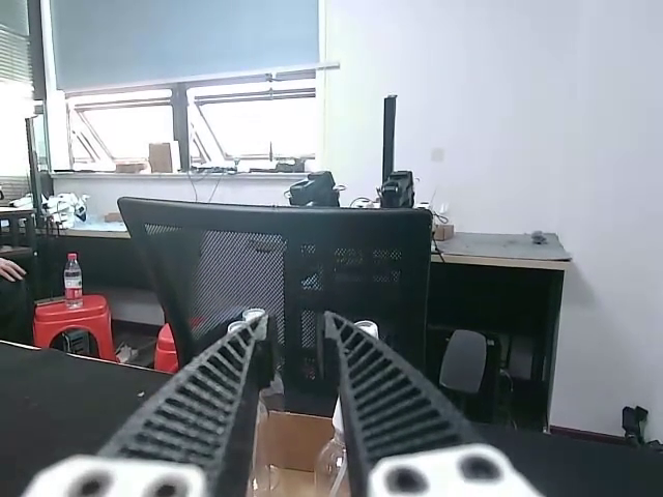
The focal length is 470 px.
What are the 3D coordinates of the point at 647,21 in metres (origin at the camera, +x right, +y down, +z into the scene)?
(0.994, -0.688, 1.444)

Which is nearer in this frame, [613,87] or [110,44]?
[613,87]

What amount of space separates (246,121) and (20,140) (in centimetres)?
117.9

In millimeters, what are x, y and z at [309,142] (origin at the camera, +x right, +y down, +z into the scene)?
(-80, -468, 2176)

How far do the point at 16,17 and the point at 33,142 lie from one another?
834 mm

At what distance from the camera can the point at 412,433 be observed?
0.09 m

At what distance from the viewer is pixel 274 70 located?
7.037 ft

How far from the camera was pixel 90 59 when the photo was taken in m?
2.50

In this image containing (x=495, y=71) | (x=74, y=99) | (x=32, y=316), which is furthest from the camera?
(x=74, y=99)

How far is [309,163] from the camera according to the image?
7.128ft

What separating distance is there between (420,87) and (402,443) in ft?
6.52

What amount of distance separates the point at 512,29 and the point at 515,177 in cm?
54.5

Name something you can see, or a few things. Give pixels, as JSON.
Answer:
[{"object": "black mesh office chair", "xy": [281, 259]}]

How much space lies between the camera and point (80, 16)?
2.48 metres

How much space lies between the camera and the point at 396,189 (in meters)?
1.40

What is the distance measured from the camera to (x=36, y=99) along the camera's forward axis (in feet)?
8.21

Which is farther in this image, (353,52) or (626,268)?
(353,52)

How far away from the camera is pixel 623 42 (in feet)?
4.94
